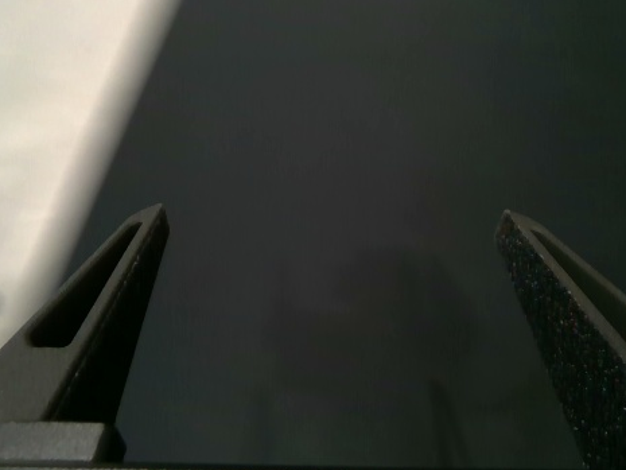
### I want to know how far the surface at [151, 65] is from the camera.
A) 44.4 cm B) 88.3 cm
A

### please estimate depth for the surface at [613, 24]
A) 152.4 cm B) 37.9 cm C) 76.0 cm D) 18.9 cm
B

### is the surface at [4, 383] nearer to camera compared to the surface at [583, 202]
A) No B) Yes
B

### I'd like to know the distance between the surface at [613, 24] and the surface at [583, 202].
A) 18.7 cm B) 85.0 cm C) 8.8 cm D) 39.9 cm
A

